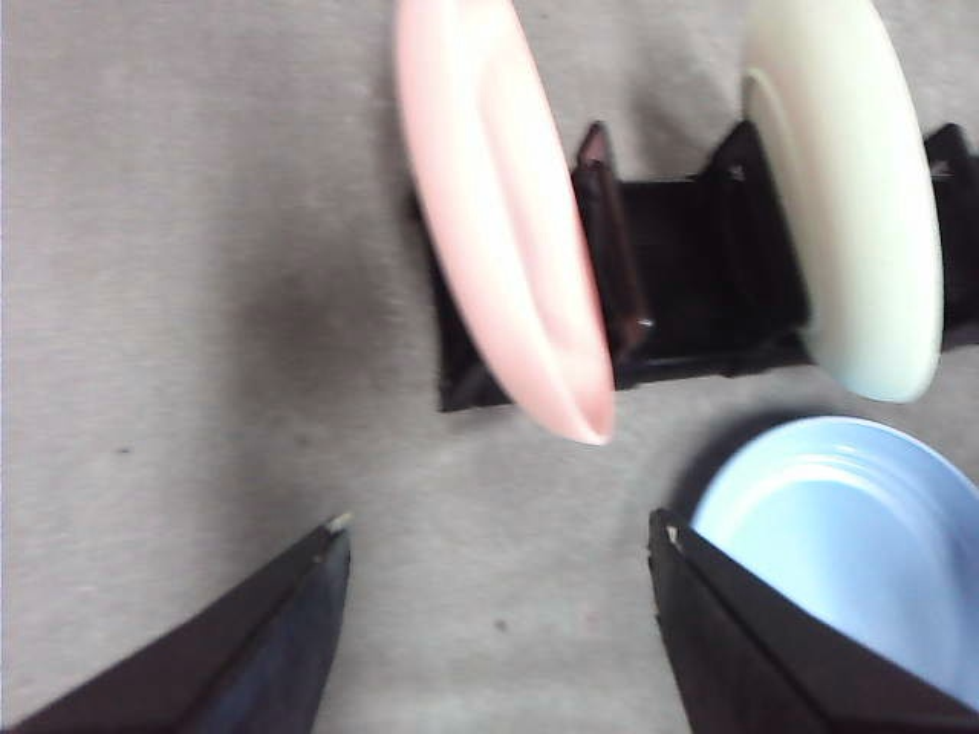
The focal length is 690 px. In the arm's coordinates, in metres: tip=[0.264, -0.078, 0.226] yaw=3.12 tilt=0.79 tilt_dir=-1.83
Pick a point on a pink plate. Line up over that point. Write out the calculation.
Pink plate: pixel (481, 133)
Where the gripper would land: (399, 615)
Offset right in the image ≈ -0.002 m
Offset up in the image ≈ 0.102 m
Image right, in the arm's axes = (cos(yaw), sin(yaw)) = (cos(3.12), sin(3.12)) = (-1.000, 0.022)
Image up, in the arm's axes = (-sin(yaw), cos(yaw)) = (-0.022, -1.000)
Move = offset right × image right + offset up × image up = -0.002 × (-1.000, 0.022) + 0.102 × (-0.022, -1.000) = (0.000, -0.102) m
New position = tip + move = (0.264, -0.078) + (0.000, -0.102) = (0.264, -0.180) m
Distance to move = √(0.000² + (-0.102)²) = 0.102 m
Lined up before moving (within 0.02 m)? 0.102 ≥ 0.02, so no
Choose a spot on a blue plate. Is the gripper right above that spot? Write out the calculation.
Blue plate: pixel (842, 511)
Where the gripper would land: (399, 615)
Offset right in the image ≈ 0.232 m
Offset up in the image ≈ 0.054 m
Image right, in the arm's axes = (cos(yaw), sin(yaw)) = (cos(3.12), sin(3.12)) = (-1.000, 0.022)
Image up, in the arm's axes = (-sin(yaw), cos(yaw)) = (-0.022, -1.000)
Move = offset right × image right + offset up × image up = 0.232 × (-1.000, 0.022) + 0.054 × (-0.022, -1.000) = (-0.233, -0.049) m
New position = tip + move = (0.264, -0.078) + (-0.233, -0.049) = (0.031, -0.127) m
Distance to move = √((-0.233)² + (-0.049)²) = 0.238 m
Lined up (within 0.02 m)? 0.238 ≥ 0.02, so no
